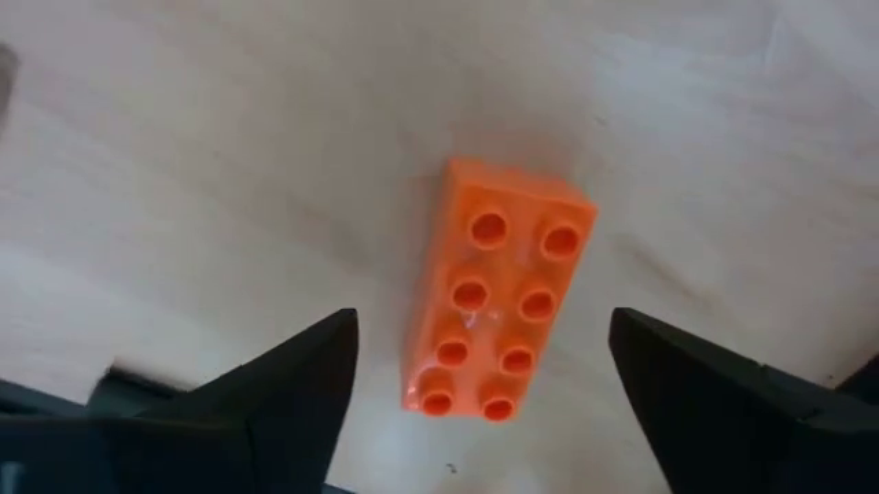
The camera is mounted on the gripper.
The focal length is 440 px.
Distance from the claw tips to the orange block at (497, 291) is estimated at 0.014 metres.
